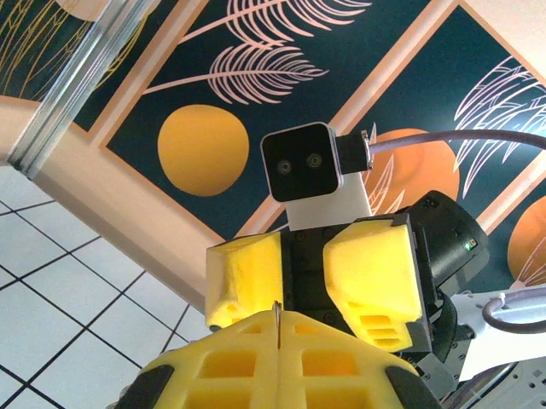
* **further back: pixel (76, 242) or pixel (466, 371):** Pixel (76, 242).
